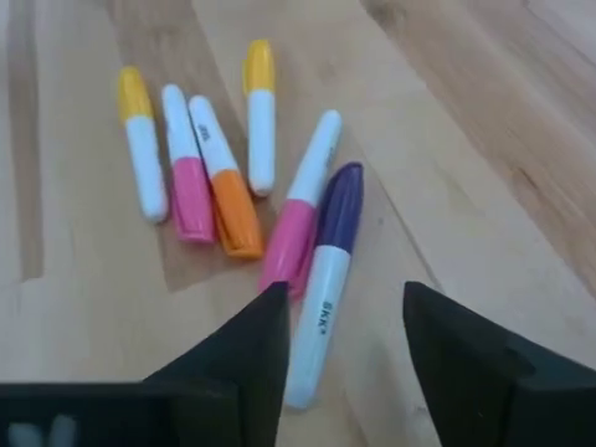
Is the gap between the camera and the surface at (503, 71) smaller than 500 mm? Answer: Yes
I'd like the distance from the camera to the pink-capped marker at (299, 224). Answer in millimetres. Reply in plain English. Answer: Seen from the camera, the pink-capped marker at (299, 224) lies at a depth of 142 mm.
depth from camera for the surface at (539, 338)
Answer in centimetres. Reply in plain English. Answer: The estimated depth of the surface at (539, 338) from the camera is 12.5 cm.
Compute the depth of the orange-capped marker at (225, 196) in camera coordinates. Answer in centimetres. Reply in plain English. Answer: The orange-capped marker at (225, 196) sits 15.1 cm from the camera.
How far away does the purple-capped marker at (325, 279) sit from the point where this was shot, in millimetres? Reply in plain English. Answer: The depth of the purple-capped marker at (325, 279) is 130 mm.
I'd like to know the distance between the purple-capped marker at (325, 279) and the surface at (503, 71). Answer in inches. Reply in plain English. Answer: The segment joining the purple-capped marker at (325, 279) and the surface at (503, 71) has a length of 5.4 in.
